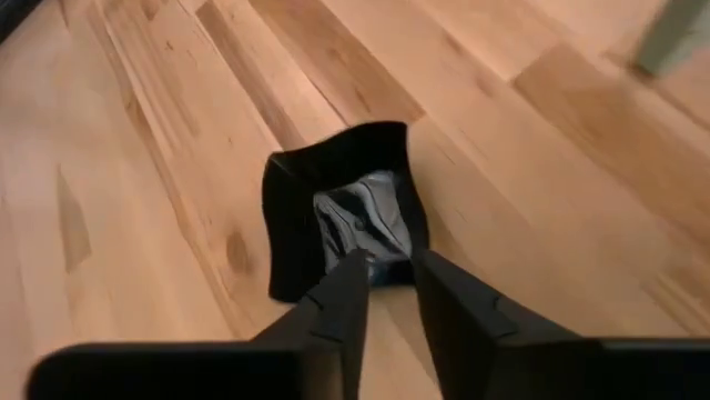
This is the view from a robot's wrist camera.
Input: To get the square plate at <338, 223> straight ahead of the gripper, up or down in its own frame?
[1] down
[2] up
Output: [1]
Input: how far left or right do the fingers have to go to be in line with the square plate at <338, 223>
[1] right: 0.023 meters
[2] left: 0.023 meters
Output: [2]
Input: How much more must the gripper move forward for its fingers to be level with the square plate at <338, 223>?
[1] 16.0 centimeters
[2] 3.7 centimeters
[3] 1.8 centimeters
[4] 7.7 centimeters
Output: [4]
